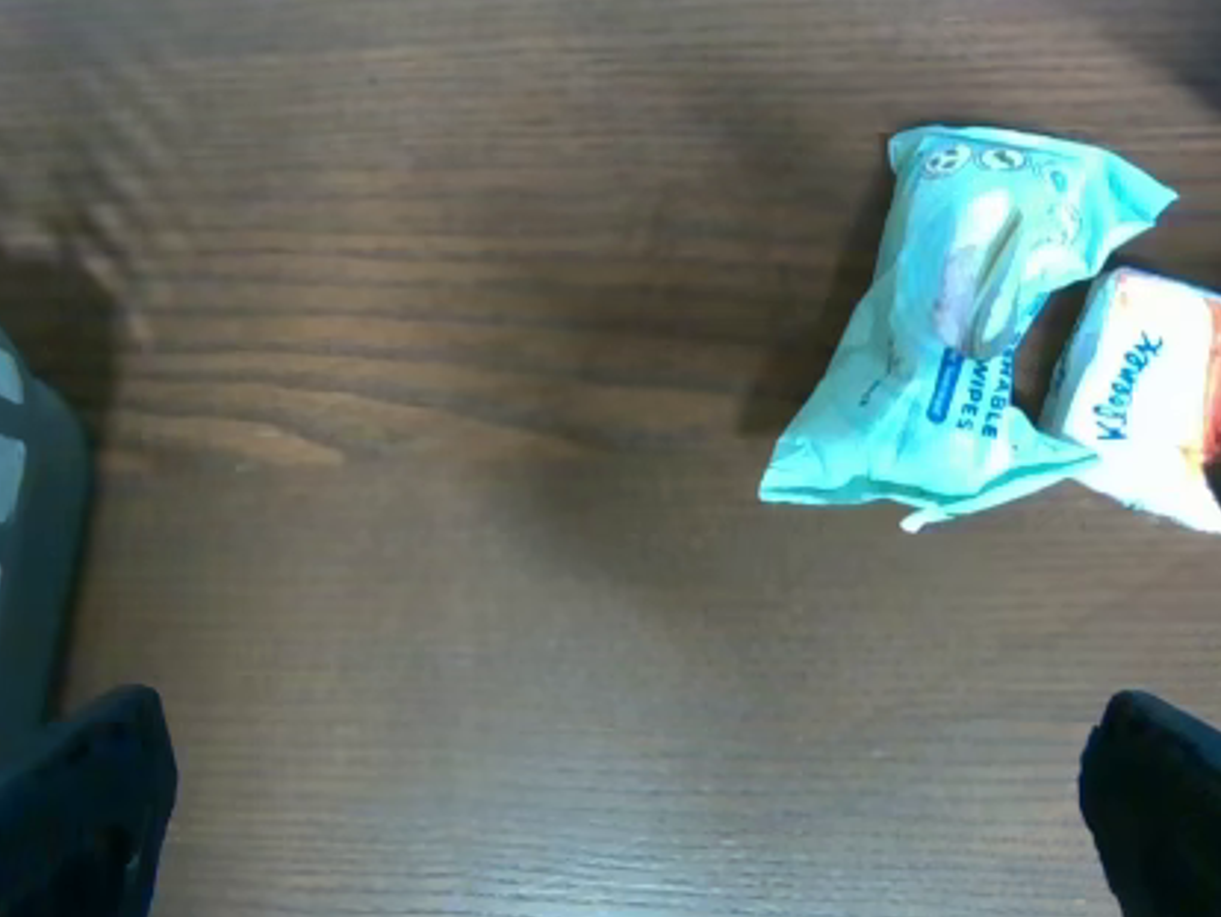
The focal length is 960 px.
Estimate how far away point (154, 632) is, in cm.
27.3
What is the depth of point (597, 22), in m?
0.311
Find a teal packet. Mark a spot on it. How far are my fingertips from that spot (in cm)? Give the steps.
Where the fingertips would meet: at (611, 745), depth ≈ 9.5 cm
Teal packet: at (1016, 210), depth ≈ 24.1 cm
Ahead = object depth − fingertip depth = 24.1 − 9.5 = 14.6 cm
Right of the fingertips ≈ 10.1 cm
Down from the fingertips ≈ -8.3 cm
Total distance = √(ahead² + right² + down²) = √(14.6² + 10.1² + (-8.3)²) = 19.6 cm
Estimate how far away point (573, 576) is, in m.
0.267
